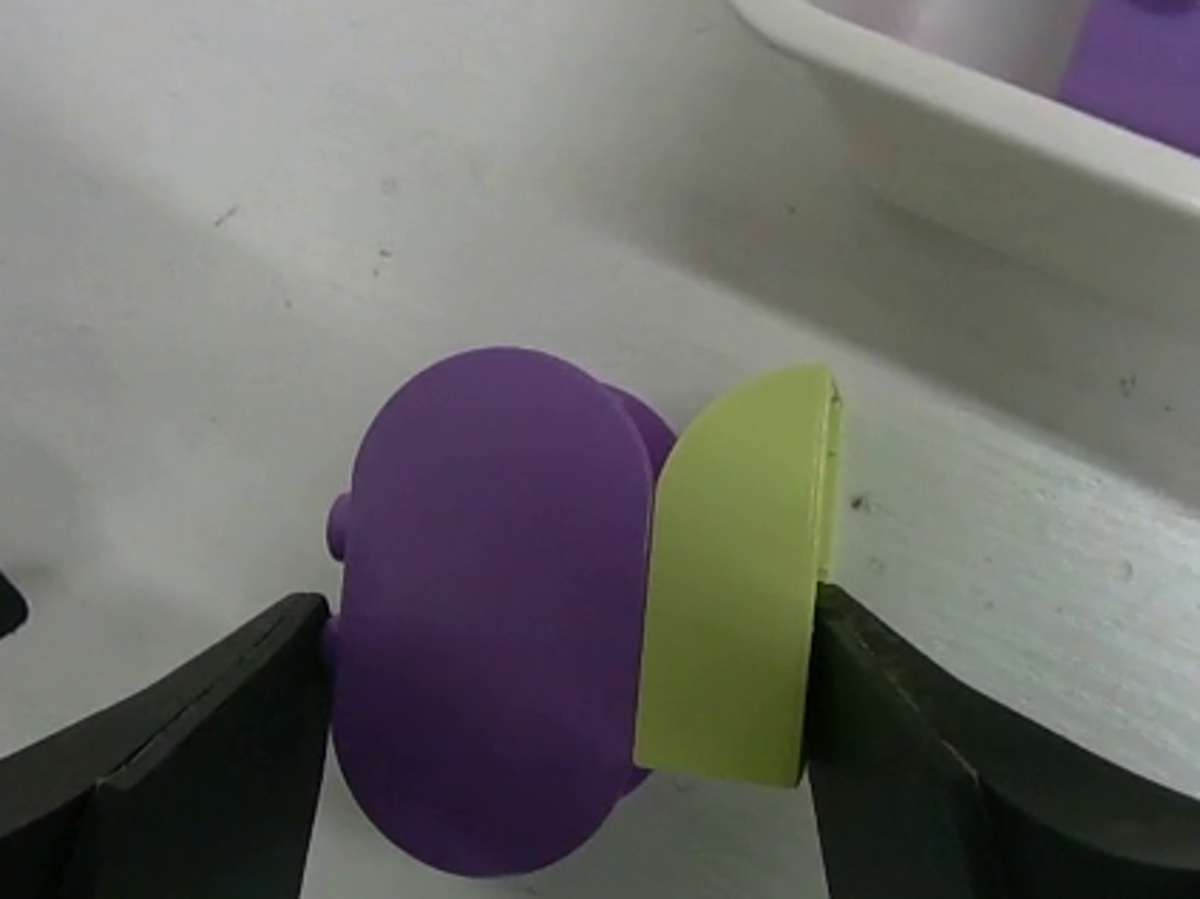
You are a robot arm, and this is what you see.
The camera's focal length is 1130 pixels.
If the image were mirrored left-to-right, which side would the purple lego located at <492, 526> be on relative to the yellow-green block located at <744, 520>, right or left?
A) right
B) left
A) right

Which direction, left or right as seen in the image, should the yellow-green block located at <744, 520> be nudged to get it farther from the purple lego located at <492, 526>?
A) right
B) left
A) right

